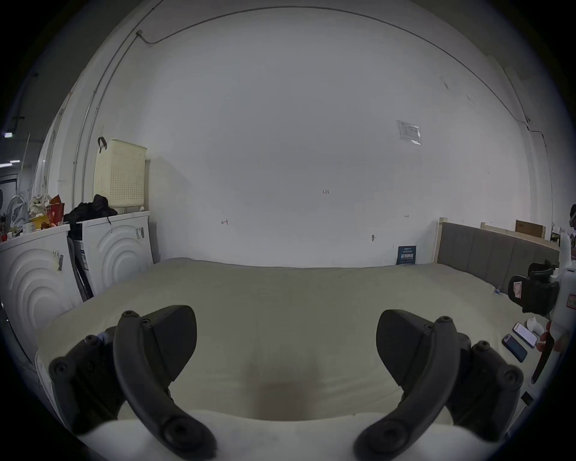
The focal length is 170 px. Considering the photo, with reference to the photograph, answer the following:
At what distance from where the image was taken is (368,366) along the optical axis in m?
0.301

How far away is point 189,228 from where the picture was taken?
1.072 meters

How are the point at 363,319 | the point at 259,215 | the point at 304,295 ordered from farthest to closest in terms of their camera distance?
the point at 259,215
the point at 304,295
the point at 363,319

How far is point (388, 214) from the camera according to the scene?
1018 mm

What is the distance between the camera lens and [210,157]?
0.989m

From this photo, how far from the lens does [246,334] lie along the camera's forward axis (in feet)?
1.408

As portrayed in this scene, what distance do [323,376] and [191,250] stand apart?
1.132 m

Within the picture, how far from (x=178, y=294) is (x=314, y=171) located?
3.206ft

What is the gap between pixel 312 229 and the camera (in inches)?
41.11

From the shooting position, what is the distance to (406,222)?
1.022 m

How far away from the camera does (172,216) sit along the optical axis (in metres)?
1.065

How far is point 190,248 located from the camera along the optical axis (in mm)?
1092

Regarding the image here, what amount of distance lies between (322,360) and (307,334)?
0.110 m

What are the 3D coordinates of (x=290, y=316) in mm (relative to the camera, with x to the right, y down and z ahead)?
(7, 289, 533)

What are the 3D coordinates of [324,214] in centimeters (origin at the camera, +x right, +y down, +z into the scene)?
(22.2, -10.4, 103.0)

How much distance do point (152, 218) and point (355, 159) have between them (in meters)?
1.551

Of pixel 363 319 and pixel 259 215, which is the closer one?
pixel 363 319

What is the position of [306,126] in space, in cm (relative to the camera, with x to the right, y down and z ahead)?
(11.6, -66.0, 94.2)

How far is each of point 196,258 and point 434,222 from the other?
5.972ft

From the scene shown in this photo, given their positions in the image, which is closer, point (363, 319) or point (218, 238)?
point (363, 319)

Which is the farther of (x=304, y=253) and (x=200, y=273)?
(x=304, y=253)

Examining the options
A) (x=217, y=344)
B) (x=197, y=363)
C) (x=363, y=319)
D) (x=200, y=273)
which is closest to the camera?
(x=197, y=363)

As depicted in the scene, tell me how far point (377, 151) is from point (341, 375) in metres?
1.187
